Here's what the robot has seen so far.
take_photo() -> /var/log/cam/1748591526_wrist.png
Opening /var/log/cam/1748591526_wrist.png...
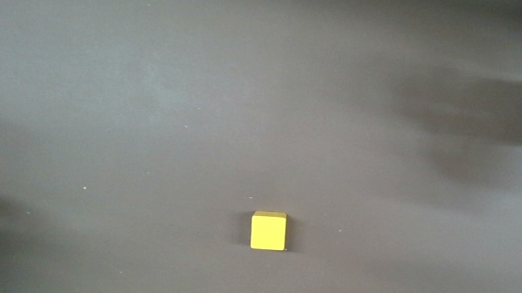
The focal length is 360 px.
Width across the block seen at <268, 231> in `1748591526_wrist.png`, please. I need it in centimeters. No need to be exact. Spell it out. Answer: Five centimetres
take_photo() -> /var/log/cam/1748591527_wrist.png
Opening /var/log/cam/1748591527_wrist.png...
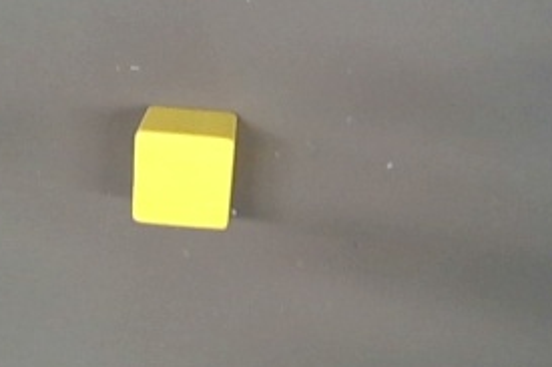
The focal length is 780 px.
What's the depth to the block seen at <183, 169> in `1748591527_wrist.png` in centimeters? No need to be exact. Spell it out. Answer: Thirty-nine centimetres
